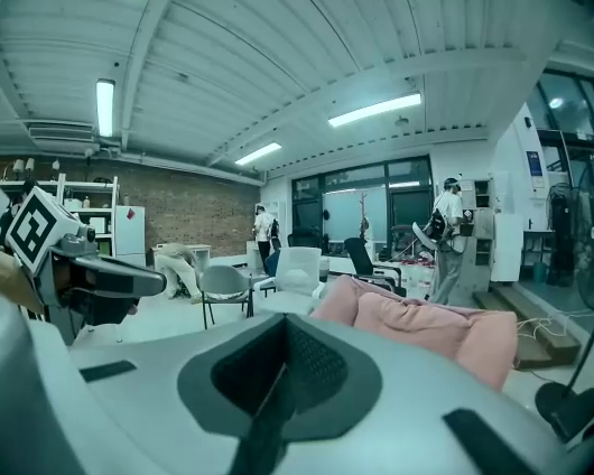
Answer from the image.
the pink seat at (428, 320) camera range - 400 millimetres
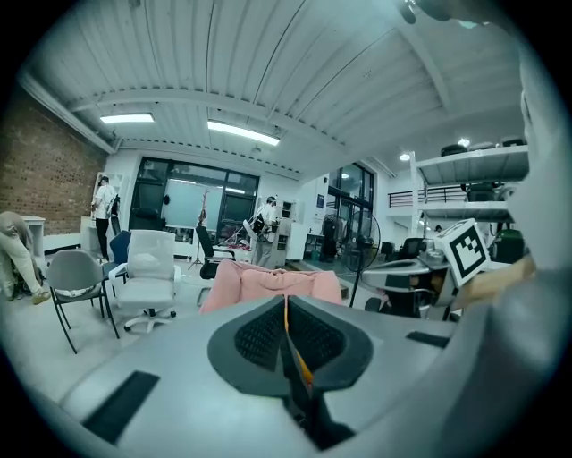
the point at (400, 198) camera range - 5789 millimetres
